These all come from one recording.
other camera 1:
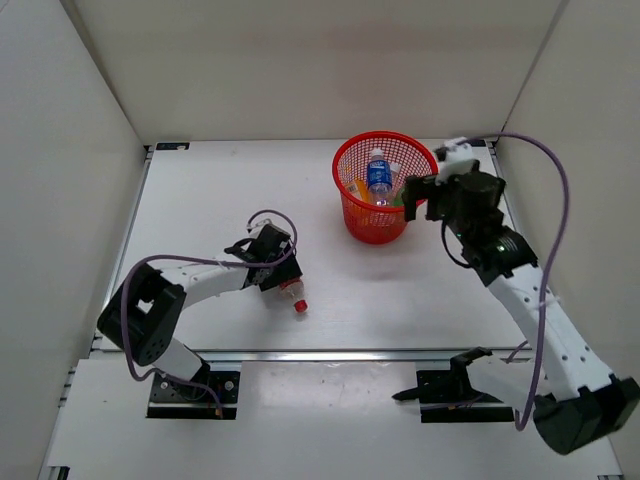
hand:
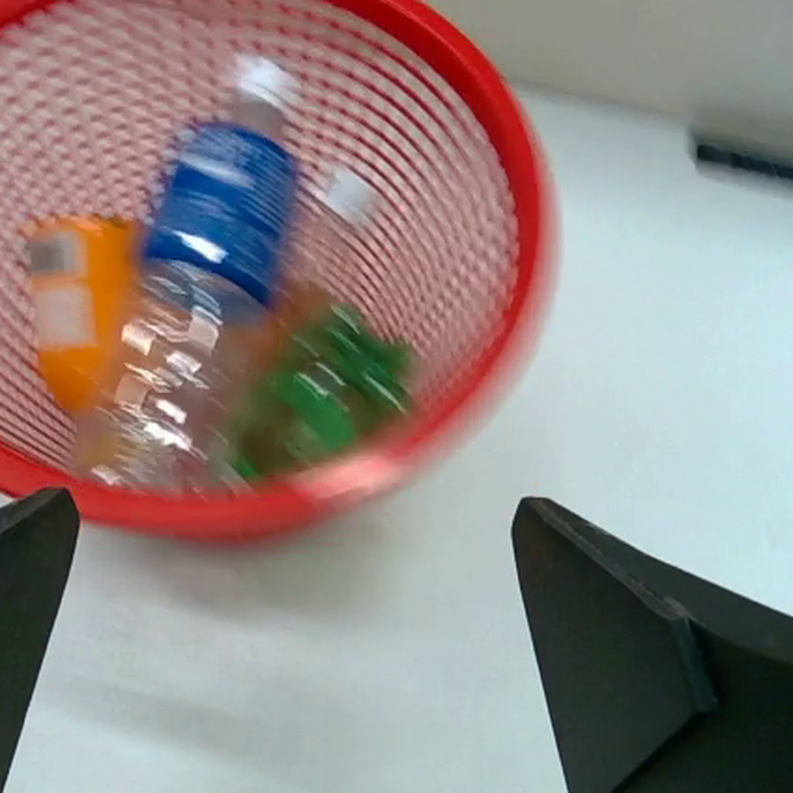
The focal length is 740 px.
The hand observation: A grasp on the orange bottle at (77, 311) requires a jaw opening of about 4.1 cm.
